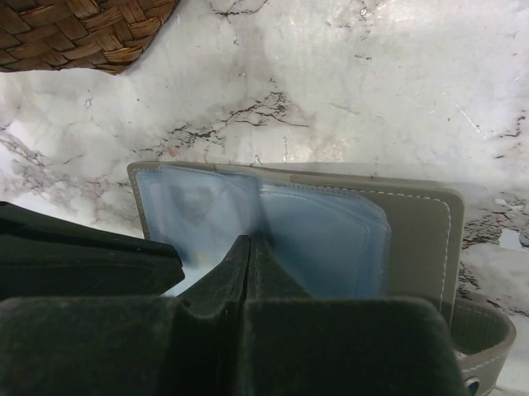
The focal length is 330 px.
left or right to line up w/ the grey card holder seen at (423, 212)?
right
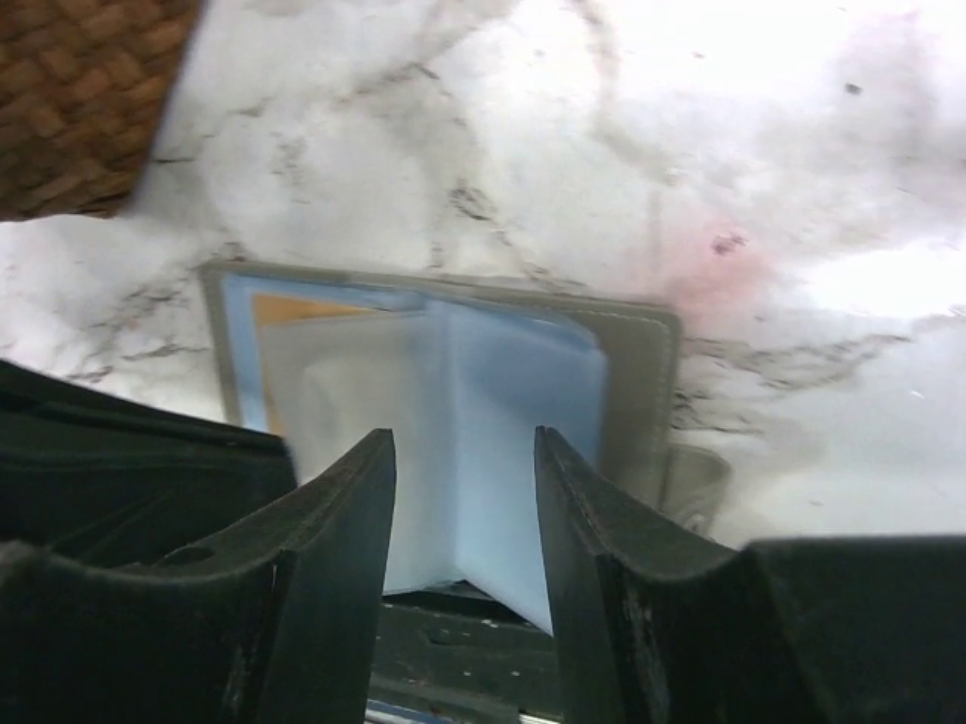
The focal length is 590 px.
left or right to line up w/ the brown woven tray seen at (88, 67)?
left
